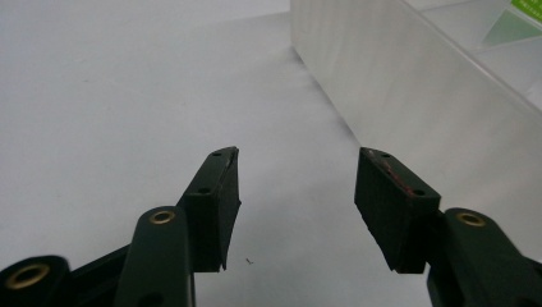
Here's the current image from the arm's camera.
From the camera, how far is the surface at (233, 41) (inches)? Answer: 9.7 in
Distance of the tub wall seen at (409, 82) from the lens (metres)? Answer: 0.126 m
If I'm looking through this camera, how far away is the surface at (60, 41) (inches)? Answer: 9.5 in
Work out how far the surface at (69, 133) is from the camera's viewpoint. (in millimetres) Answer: 183 mm
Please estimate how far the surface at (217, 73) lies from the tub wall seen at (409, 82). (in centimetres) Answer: 14.6 cm
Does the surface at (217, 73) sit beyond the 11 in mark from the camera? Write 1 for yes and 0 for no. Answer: 0
